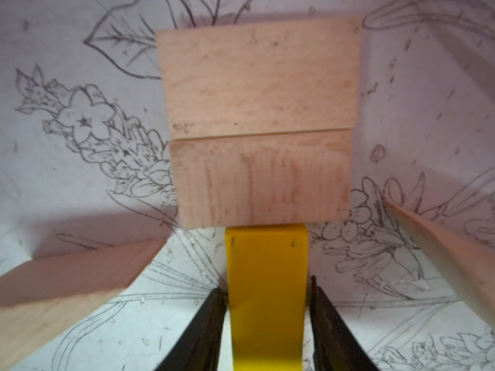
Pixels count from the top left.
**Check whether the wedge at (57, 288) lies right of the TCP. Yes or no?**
no

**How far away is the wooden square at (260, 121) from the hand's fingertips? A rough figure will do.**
3 inches

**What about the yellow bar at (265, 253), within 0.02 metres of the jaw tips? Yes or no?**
no

